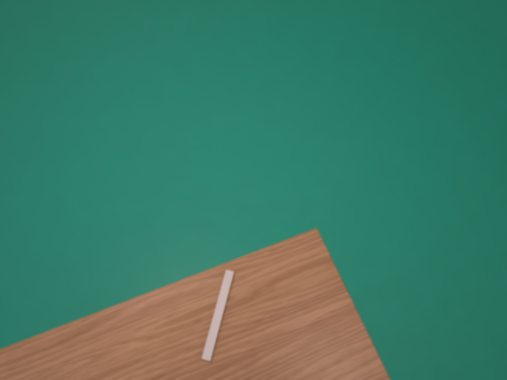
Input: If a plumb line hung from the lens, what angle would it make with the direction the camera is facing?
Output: 25 degrees
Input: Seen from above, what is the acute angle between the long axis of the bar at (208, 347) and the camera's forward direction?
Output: 14 degrees
